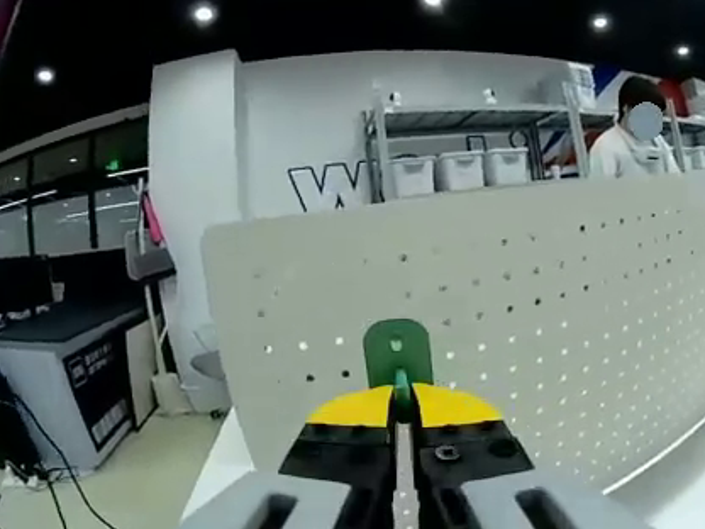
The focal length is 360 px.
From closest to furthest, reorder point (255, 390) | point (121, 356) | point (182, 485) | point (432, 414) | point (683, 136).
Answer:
1. point (432, 414)
2. point (255, 390)
3. point (182, 485)
4. point (121, 356)
5. point (683, 136)

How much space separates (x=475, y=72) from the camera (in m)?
2.675

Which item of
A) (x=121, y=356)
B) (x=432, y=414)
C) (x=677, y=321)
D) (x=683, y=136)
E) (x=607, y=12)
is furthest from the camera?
(x=683, y=136)

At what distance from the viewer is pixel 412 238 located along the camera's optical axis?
0.243 metres

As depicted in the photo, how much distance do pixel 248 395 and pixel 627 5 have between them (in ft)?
12.789

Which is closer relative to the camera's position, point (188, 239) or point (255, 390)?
point (255, 390)

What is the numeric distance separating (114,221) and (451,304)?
3.631 m

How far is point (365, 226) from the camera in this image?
9.46 inches

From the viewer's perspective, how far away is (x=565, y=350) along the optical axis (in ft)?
0.854

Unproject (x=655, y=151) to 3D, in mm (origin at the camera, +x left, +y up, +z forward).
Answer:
(-1353, 468, 1120)

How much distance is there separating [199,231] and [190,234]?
69 mm

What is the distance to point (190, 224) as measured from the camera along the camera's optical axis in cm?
229.9

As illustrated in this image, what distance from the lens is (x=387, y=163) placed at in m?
2.025

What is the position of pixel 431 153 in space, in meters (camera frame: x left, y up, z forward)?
(-0.615, 0.871, 2.673)

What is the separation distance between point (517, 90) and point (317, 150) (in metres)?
1.898

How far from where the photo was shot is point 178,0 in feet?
6.128

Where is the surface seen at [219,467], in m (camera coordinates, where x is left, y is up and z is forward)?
(0.229, -0.342, 0.501)

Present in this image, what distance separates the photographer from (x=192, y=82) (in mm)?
2232

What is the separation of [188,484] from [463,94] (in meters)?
3.349

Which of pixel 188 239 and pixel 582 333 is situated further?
pixel 188 239

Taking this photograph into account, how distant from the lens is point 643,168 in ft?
3.776

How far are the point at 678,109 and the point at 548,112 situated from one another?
8.918 ft
